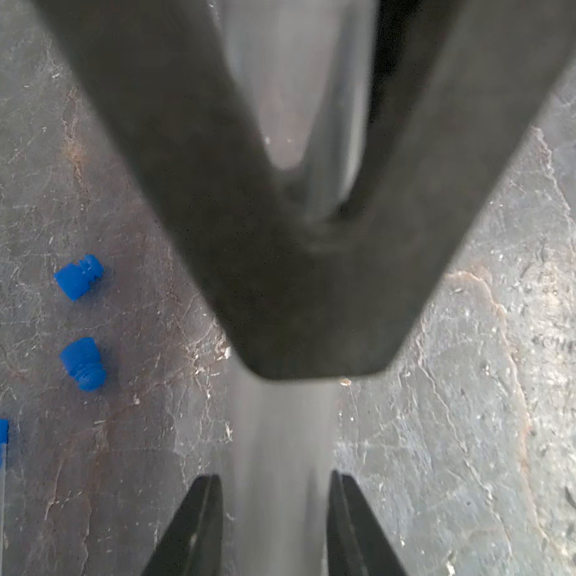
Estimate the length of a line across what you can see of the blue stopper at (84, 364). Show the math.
Actual size: about 2.3 cm
Endpoints: (73, 342), (96, 388)
Apparent size = sqrt((96 - 73)^2 + (388 - 342)^2) = 51 px
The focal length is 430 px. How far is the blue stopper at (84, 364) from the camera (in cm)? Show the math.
Distance = focal length * actual size / apparent size = 430 * 2.3 / 51 = 19.4 cm
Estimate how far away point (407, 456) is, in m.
0.17
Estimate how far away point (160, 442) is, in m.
0.19
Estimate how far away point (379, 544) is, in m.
0.07
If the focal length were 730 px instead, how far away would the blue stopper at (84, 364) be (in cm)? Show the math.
Distance = focal length * actual size / apparent size = 730 * 2.3 / 51 = 32.9 cm
